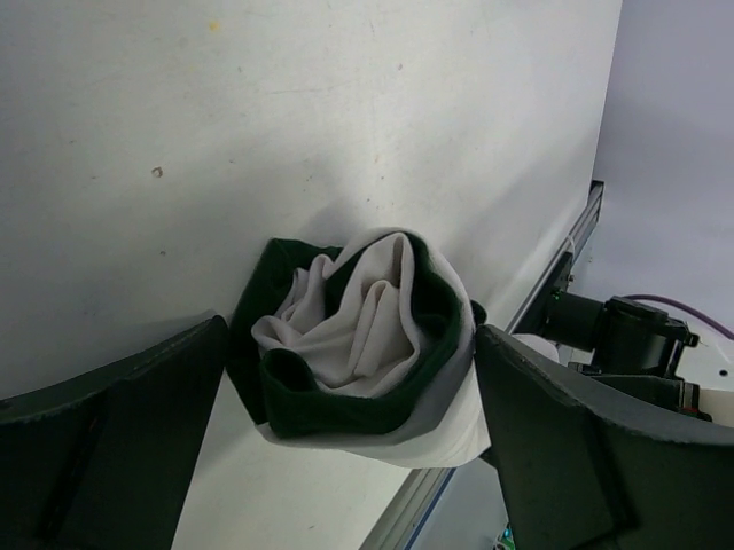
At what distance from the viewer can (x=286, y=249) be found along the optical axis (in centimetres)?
16.3

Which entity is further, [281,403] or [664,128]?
[664,128]

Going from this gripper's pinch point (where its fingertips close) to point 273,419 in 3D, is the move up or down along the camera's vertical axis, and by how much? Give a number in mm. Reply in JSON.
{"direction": "down", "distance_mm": 23}

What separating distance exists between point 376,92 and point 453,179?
97mm

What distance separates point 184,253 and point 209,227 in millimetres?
11

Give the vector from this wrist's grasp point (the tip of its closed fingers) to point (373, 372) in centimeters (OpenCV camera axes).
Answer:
(0.8, 1.1, -1.2)

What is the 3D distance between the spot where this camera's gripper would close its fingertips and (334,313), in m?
0.012

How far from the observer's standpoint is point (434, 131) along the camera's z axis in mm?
236

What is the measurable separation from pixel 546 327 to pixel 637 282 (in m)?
0.347

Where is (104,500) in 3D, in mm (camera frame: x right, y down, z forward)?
(-49, 42, 83)

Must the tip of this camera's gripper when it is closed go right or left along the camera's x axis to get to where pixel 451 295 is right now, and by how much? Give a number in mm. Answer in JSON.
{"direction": "right", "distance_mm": 33}

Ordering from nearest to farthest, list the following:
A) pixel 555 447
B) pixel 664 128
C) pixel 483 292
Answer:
pixel 555 447
pixel 483 292
pixel 664 128

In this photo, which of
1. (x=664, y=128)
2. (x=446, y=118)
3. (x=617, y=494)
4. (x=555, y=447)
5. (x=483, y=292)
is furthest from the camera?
(x=664, y=128)

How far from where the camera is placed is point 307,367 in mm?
132

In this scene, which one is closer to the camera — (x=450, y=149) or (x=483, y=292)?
(x=450, y=149)

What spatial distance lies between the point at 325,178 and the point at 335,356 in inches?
2.88

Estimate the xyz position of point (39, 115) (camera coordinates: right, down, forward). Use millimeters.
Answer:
(-70, -35, 96)

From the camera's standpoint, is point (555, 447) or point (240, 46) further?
point (240, 46)

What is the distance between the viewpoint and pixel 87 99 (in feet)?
0.336

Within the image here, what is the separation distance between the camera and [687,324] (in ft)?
1.544

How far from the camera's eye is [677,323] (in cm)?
46.5

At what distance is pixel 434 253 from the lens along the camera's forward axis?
0.148m

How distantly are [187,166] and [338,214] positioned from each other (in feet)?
0.243

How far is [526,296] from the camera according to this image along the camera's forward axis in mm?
501

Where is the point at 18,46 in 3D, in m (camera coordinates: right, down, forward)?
(-0.070, -0.047, 0.090)

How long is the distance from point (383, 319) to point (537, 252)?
15.52 inches

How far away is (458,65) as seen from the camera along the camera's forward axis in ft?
0.784
